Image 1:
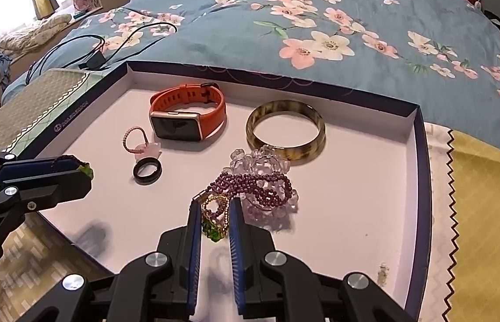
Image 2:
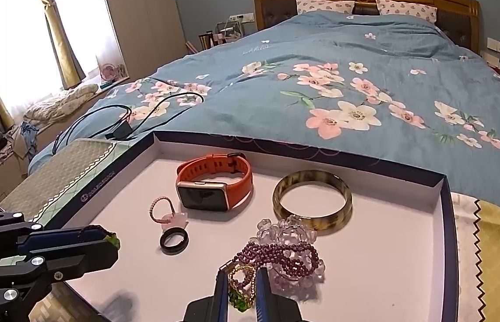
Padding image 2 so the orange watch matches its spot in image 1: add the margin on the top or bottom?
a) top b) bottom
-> b
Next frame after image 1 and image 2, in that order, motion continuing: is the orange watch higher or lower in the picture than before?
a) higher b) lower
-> b
